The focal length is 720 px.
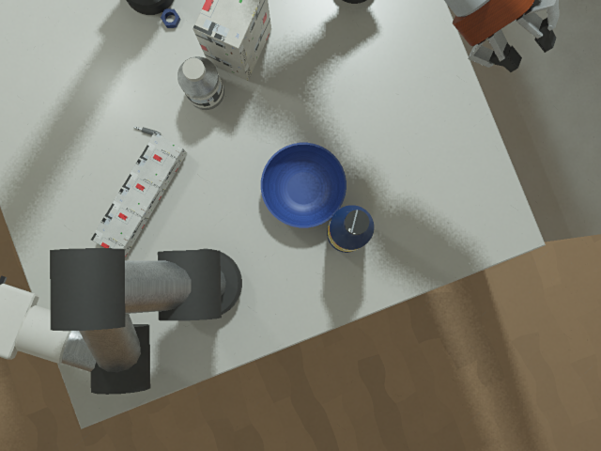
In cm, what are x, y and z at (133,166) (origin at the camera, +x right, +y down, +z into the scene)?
(-24.8, -8.7, 107.4)

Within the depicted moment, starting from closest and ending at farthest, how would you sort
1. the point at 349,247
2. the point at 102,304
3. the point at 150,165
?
the point at 102,304 → the point at 349,247 → the point at 150,165

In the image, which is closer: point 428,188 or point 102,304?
point 102,304

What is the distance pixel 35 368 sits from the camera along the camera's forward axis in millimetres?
1866

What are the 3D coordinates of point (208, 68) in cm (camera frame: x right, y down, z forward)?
(-13.0, -22.3, 102.0)

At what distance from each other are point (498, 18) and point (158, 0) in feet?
1.909

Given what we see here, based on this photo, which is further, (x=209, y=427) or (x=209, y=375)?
(x=209, y=427)

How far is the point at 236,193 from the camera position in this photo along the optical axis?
1110 millimetres

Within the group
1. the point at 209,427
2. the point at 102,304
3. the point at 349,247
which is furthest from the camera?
the point at 209,427

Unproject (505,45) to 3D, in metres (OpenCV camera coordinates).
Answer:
(0.220, -0.193, 0.761)

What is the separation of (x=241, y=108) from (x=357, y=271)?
310 mm

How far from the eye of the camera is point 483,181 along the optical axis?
3.639ft

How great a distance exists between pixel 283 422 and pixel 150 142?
1.018 meters

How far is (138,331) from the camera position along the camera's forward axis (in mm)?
967

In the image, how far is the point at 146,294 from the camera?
82.4 centimetres

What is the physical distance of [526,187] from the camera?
1283 millimetres

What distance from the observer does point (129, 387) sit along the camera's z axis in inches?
37.52

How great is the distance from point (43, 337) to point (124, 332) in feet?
0.488

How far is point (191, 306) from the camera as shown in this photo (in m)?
0.878

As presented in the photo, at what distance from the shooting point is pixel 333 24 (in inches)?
44.41

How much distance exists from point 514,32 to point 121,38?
1.991 feet

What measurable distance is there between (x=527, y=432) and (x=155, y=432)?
963 mm
